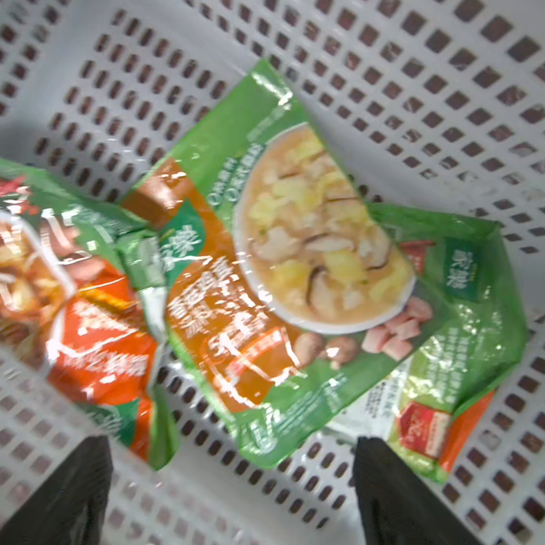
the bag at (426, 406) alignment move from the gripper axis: 4.1 inches right, 2.6 inches down
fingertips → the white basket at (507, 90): 5.6 inches
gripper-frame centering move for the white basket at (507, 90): 3.7 inches right, 3.1 inches up
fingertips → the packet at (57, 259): 5.2 inches
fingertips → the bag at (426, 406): 5.7 inches
